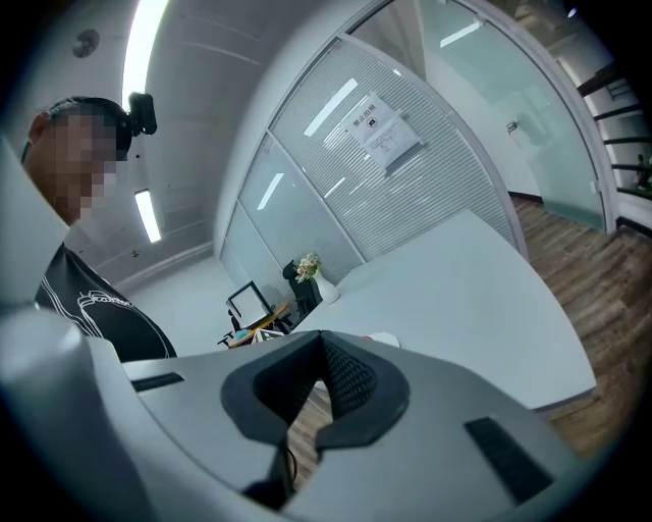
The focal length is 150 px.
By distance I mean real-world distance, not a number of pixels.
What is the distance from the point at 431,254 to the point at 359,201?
2.428 feet

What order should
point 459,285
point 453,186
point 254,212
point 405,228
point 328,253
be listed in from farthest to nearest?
1. point 254,212
2. point 328,253
3. point 405,228
4. point 453,186
5. point 459,285

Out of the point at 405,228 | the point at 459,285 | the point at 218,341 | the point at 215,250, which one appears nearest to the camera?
the point at 459,285

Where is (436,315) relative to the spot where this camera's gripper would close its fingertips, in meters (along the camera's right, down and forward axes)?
(0.273, 0.084, 0.202)

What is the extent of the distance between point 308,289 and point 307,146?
1.405 m

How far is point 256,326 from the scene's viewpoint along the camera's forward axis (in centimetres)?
172.4

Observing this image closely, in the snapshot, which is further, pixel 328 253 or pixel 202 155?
pixel 202 155

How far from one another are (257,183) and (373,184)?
1453 millimetres

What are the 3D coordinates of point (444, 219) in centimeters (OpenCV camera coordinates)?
(80.2, -26.0, 86.4)

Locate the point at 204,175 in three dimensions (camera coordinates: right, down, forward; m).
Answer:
(-2.473, -1.687, 2.436)

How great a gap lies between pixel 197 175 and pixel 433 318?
3889mm

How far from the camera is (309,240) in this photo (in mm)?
1620

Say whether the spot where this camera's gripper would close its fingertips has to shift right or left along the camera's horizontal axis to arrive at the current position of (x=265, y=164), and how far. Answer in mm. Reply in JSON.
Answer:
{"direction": "left", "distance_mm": 681}

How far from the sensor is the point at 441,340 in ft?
0.794

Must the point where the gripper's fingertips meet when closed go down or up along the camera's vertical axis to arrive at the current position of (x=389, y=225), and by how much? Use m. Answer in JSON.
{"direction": "up", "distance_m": 0.301}

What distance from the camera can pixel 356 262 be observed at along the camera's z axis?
4.610 ft

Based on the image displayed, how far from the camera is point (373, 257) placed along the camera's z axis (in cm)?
128.8

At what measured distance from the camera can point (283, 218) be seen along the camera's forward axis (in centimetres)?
171.5

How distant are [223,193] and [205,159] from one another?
2.996 feet

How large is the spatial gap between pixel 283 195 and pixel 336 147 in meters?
0.770

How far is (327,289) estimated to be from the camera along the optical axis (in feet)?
3.059

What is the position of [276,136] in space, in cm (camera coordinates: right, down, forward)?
(-50.6, -127.2, 131.1)

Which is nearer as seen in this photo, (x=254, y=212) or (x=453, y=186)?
(x=453, y=186)

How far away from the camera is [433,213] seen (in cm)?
89.5

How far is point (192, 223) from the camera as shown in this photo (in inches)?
122.04

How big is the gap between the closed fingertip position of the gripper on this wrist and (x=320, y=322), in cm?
69.4

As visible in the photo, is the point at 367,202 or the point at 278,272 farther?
the point at 278,272
